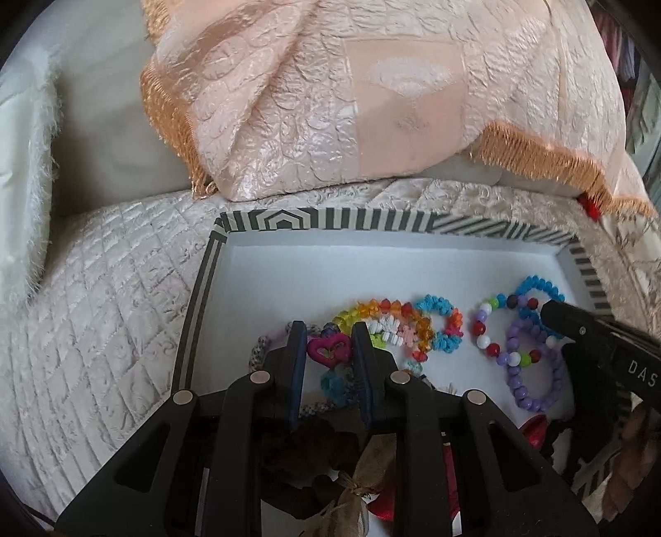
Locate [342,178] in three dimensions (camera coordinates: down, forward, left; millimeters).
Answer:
(-82, 216, -13)

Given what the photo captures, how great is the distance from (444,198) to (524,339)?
0.529 ft

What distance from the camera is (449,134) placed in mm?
187

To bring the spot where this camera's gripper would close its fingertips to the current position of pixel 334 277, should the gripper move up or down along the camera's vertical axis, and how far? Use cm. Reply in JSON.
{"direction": "up", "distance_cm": 3.0}

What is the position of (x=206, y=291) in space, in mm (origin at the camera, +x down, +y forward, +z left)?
(12, 138, 71)

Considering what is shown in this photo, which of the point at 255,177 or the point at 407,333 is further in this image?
the point at 255,177

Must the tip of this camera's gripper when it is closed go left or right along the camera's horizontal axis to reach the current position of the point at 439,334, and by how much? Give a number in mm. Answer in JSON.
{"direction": "right", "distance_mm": 69}

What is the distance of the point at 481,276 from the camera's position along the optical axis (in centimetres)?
17.4

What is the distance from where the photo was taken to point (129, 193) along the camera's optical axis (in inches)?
10.27

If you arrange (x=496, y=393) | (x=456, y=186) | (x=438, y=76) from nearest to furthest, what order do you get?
(x=496, y=393), (x=438, y=76), (x=456, y=186)

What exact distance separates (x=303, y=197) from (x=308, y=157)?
1.59 inches

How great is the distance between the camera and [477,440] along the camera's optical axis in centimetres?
4.9

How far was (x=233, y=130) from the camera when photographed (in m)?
0.17

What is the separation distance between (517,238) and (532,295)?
5.1 centimetres

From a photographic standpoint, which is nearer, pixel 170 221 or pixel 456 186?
pixel 170 221

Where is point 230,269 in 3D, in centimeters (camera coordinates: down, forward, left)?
(-0.1, 17.2, 6.9)

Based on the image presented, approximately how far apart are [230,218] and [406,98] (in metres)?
0.17

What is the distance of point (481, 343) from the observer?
140 mm

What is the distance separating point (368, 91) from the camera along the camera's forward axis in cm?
16.7

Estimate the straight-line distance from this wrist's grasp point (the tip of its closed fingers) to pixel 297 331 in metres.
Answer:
0.03

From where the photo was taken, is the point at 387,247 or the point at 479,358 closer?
the point at 479,358

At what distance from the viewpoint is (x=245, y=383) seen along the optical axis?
7.5cm

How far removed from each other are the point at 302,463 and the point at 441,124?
0.843 ft

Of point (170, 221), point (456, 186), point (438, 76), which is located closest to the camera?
point (438, 76)

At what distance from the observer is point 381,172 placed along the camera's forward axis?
0.706 feet

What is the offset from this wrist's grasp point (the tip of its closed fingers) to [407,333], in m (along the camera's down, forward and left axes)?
(0.001, 0.008, -0.046)
